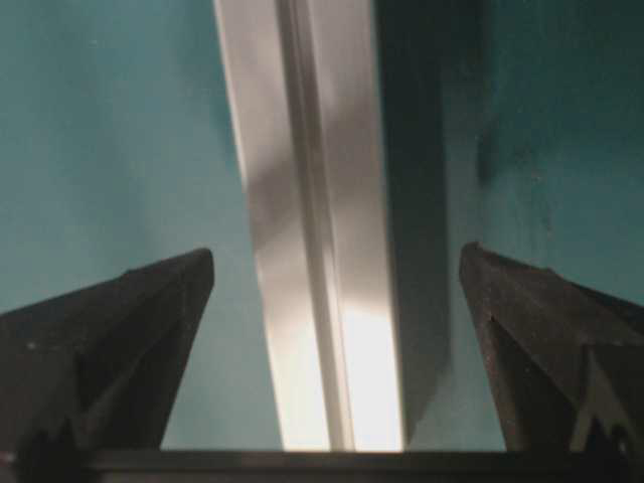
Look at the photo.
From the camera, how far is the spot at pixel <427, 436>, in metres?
0.219 metres

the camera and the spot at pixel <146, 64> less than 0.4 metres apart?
yes

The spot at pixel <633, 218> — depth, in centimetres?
17.2 centimetres

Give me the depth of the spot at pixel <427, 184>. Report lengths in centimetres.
17.8 centimetres

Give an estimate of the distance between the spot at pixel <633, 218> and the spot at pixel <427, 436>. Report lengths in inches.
3.8 inches

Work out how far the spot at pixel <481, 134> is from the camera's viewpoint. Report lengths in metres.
0.170 metres

